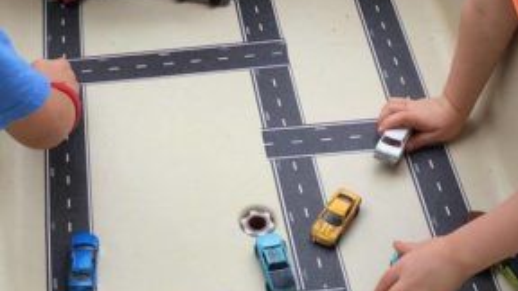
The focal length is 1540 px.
**Question:** How far into the scene is the red wristband, counting from the camera?
**Answer:** Approximately 1.64 m.

**Question:** How far into the scene is the spot at (250, 173), counting from the camera?
**Answer:** Approximately 1.65 m.

**Question:** How far does the spot at (473, 232) lie from the point of view of this shot?
**Answer:** Approximately 1.46 m.

**Question:** depth of the spot at (297, 263)
**Answer:** Approximately 1.58 m.

**Question:** What's the depth of the spot at (13, 290) in this frame?
**Answer:** Approximately 1.53 m.

**Question:** Say how far the red wristband at (72, 97) is from the spot at (473, 232).
**Answer:** Approximately 0.47 m.

